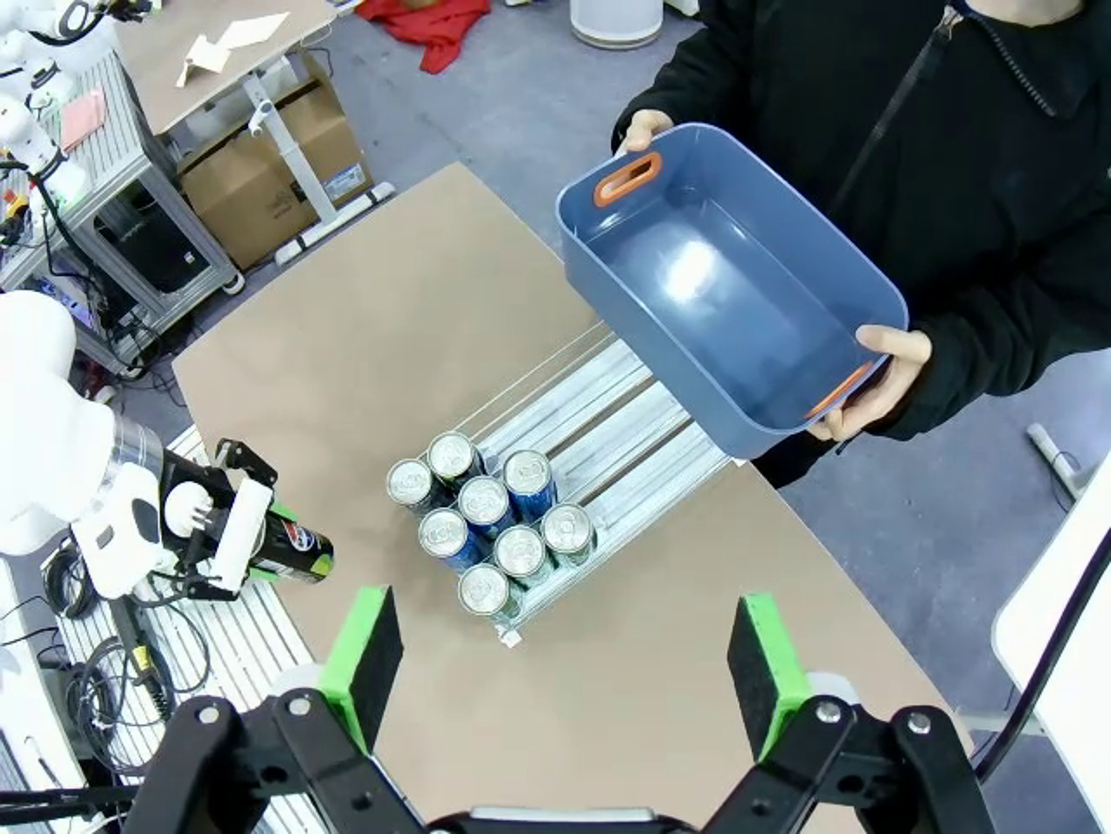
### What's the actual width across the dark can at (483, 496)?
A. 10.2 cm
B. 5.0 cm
B

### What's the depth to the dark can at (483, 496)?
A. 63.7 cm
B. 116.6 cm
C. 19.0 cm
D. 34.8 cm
A

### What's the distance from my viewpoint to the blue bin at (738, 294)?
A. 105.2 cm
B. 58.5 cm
B

